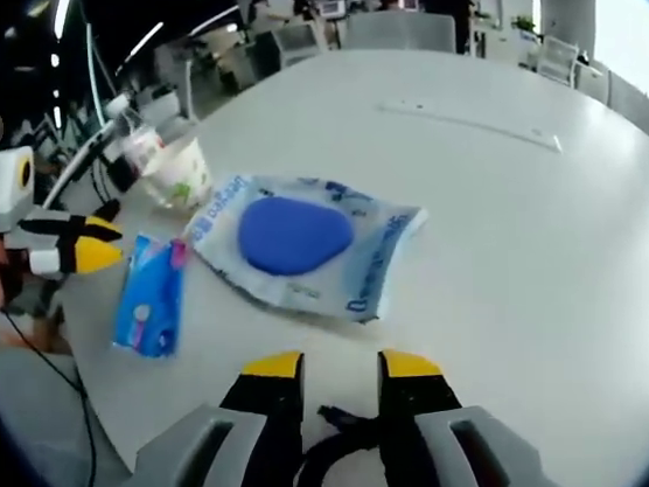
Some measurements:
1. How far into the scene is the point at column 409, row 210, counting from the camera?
Approximately 0.187 metres.
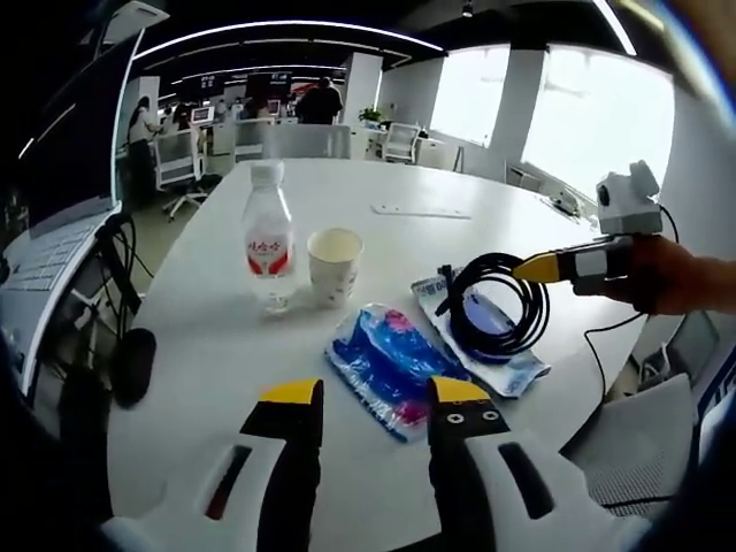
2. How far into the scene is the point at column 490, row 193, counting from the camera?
Approximately 0.983 metres.
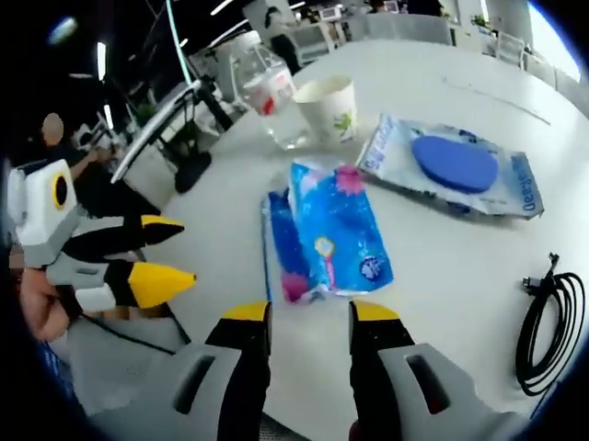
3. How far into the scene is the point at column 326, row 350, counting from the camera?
Approximately 0.123 metres.
